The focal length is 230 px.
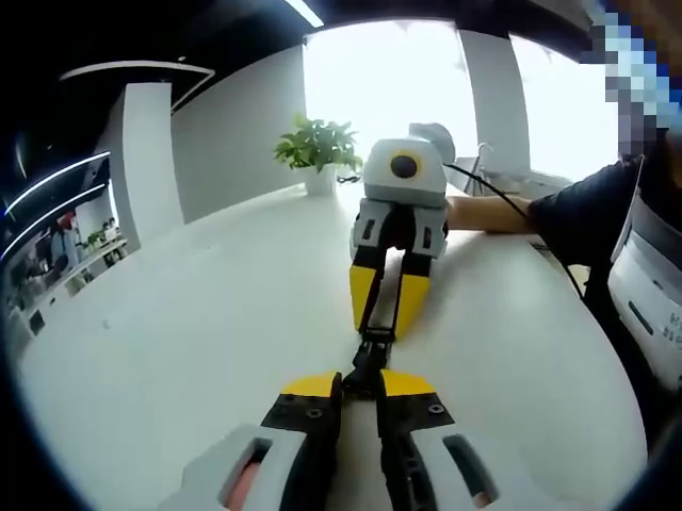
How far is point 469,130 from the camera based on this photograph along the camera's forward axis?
1.720 meters

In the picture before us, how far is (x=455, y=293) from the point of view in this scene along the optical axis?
0.657 feet

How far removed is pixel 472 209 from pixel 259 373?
32.8cm

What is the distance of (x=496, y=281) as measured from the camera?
209 millimetres

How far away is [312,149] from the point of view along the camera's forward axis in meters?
0.790

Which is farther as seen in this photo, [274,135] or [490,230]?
[274,135]

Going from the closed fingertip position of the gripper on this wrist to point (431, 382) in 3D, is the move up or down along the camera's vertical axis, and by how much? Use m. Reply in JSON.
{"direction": "down", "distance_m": 0.020}

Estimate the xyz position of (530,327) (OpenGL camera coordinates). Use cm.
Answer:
(15.1, -5.0, -14.1)

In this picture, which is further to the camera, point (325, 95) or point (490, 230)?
point (325, 95)

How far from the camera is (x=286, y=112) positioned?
2016 millimetres

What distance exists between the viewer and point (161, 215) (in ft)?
6.056

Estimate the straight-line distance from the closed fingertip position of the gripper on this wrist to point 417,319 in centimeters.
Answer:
7.6

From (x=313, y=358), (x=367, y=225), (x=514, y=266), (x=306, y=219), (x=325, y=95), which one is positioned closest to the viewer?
(x=313, y=358)

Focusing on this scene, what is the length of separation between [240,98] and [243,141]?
2.024 ft

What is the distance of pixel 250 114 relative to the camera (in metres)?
2.053

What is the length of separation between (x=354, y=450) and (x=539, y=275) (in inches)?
10.78

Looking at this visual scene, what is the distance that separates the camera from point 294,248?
34.4 cm

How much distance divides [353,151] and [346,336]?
862mm

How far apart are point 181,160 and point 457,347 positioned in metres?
3.822

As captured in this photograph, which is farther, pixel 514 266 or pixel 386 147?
pixel 514 266

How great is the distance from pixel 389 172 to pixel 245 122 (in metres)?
2.884

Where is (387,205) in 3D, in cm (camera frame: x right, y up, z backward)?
(3.3, 5.6, -19.6)

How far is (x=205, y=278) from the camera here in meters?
0.278

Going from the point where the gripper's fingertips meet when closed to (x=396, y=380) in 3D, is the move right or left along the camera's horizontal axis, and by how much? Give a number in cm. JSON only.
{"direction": "right", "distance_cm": 2.4}

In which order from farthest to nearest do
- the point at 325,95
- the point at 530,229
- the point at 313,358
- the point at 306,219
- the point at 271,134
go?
the point at 271,134 > the point at 325,95 > the point at 306,219 > the point at 530,229 > the point at 313,358

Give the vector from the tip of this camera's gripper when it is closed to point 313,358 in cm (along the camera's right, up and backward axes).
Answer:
(-2.3, -1.2, -2.4)

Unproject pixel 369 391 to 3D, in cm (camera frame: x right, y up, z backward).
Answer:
(1.0, -6.7, -11.1)
